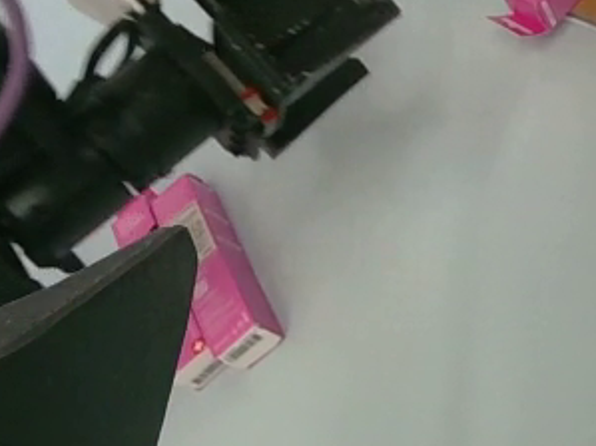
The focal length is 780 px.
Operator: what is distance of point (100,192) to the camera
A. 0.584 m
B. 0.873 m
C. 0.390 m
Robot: C
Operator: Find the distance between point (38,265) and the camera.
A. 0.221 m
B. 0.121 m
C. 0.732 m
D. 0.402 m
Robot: D
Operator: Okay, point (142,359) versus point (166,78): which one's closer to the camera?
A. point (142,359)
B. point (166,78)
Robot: A
